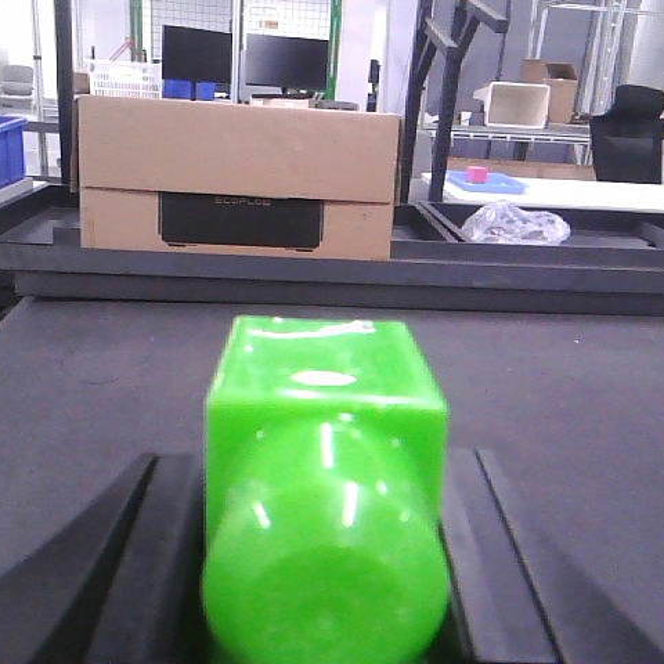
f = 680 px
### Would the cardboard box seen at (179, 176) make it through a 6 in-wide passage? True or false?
false

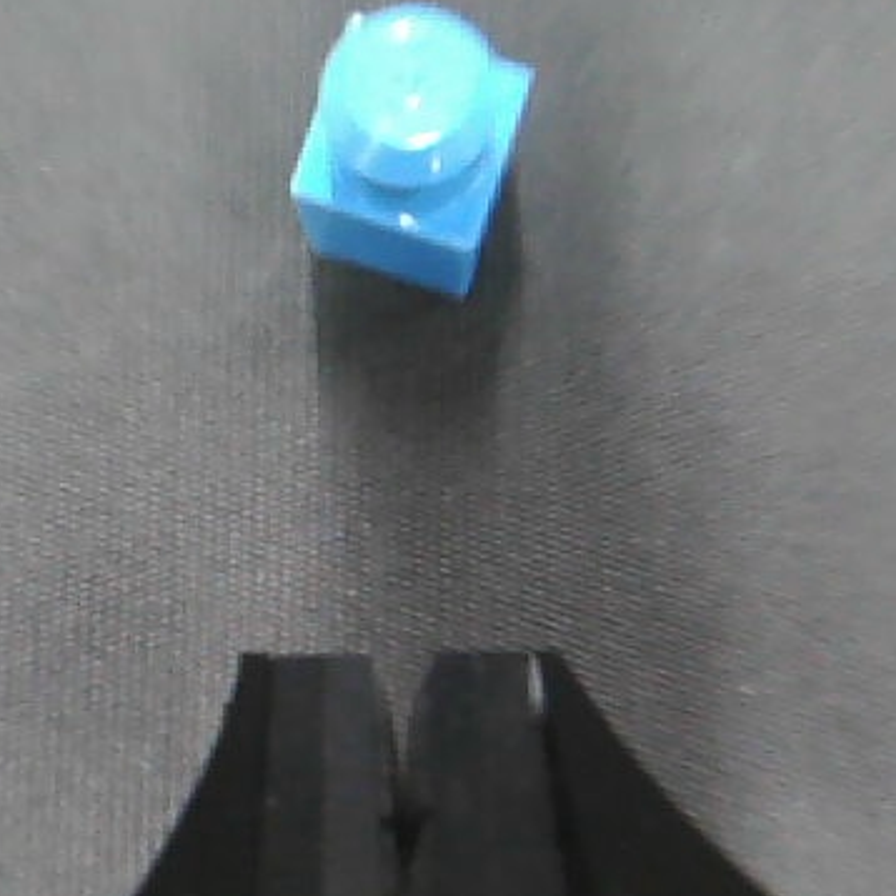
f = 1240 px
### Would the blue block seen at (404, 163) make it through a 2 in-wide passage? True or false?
true

